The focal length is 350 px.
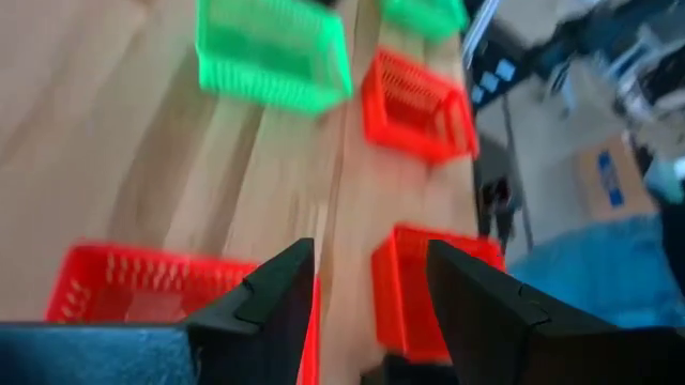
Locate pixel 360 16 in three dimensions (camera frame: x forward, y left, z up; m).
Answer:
(0.520, -0.023, 0.270)

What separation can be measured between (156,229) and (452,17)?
0.55 m

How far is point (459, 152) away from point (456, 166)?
6.0cm

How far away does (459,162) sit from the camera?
1.703ft

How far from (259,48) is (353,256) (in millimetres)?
250

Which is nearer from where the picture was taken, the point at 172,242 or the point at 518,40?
the point at 172,242

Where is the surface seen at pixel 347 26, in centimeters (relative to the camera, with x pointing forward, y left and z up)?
(49.3, -0.3, 24.2)

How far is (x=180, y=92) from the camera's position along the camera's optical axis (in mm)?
316

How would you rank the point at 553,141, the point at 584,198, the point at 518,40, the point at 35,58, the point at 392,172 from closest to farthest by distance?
1. the point at 35,58
2. the point at 392,172
3. the point at 518,40
4. the point at 584,198
5. the point at 553,141

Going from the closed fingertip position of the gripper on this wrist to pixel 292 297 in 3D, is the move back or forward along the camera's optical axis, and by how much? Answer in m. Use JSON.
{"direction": "back", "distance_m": 0.035}

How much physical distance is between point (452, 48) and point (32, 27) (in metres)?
0.60

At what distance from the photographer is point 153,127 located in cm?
29.1

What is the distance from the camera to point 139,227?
10.14 inches

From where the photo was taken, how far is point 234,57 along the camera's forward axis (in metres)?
0.36

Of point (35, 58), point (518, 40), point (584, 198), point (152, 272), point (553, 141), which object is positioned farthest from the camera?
point (553, 141)

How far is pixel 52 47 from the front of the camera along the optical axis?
0.27 m

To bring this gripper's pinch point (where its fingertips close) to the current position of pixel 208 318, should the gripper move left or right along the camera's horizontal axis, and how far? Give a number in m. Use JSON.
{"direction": "left", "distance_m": 0.033}

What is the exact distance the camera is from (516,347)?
6.3cm

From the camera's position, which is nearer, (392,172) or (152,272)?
(152,272)

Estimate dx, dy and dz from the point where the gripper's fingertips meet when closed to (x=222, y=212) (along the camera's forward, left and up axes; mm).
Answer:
(186, 115, 5)

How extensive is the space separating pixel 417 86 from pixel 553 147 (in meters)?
1.62

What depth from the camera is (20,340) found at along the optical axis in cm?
3.3

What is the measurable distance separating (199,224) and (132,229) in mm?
48

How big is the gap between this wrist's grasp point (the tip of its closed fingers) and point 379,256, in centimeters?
24.1

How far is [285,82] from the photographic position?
0.33 m

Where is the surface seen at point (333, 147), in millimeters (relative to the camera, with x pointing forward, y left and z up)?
(392, 13, 55)

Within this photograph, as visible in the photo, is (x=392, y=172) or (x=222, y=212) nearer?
(x=222, y=212)
